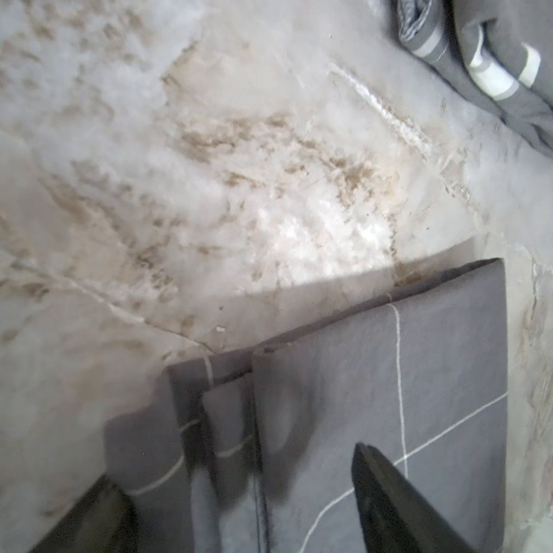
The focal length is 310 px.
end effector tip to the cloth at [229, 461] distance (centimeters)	0.8
